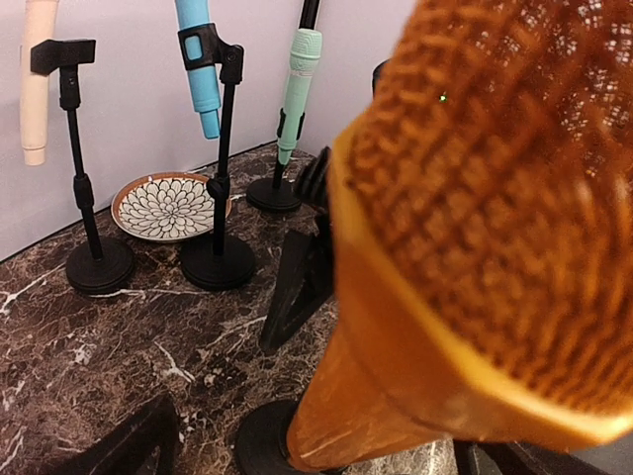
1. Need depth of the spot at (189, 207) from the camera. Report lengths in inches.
~22.6 inches.
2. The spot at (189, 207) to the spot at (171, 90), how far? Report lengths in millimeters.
~233 millimeters.
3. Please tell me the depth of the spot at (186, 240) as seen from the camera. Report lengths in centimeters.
~51.5 centimeters.
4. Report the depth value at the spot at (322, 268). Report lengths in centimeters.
~24.2 centimeters.
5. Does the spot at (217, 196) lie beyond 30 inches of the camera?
No.
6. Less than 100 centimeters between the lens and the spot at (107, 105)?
Yes.
